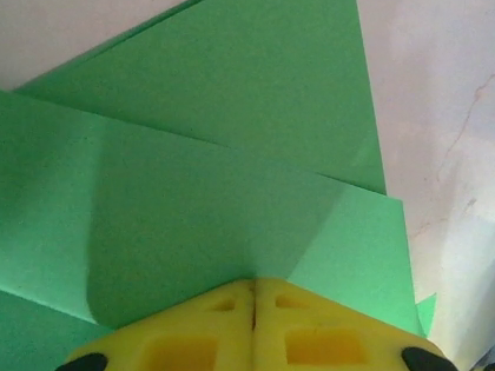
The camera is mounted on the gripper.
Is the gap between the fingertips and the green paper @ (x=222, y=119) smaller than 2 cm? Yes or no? No.
